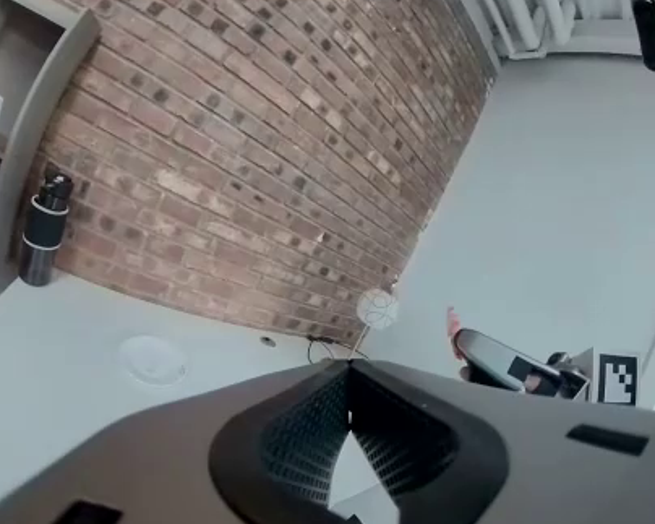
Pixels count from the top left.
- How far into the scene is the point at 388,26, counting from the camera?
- Approximately 65.9 cm
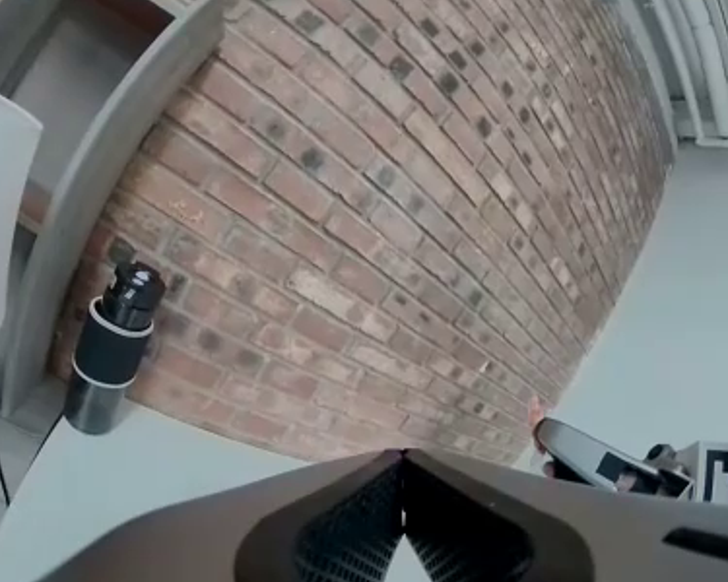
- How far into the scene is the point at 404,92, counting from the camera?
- Approximately 47.8 cm
